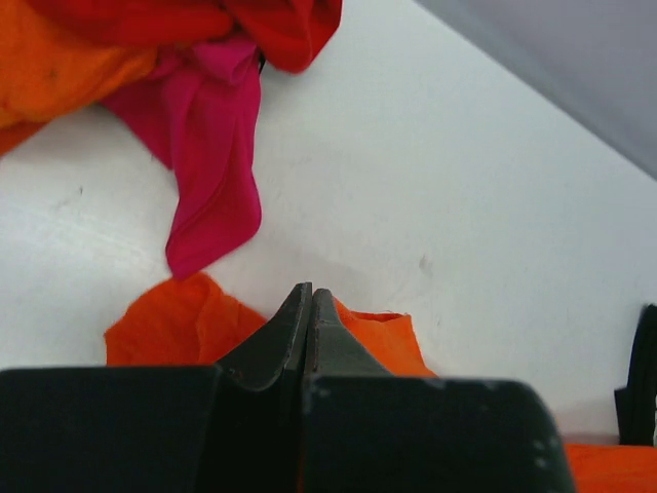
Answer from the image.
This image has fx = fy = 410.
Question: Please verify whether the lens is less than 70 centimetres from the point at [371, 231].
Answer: yes

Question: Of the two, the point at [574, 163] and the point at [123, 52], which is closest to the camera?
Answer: the point at [123, 52]

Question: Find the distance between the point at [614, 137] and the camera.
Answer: about 53.8 centimetres

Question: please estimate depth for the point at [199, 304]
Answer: about 28.2 centimetres

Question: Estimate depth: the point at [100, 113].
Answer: about 27.5 centimetres

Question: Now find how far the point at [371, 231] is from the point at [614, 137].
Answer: about 41.4 centimetres

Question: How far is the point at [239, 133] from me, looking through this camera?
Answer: about 25.4 centimetres

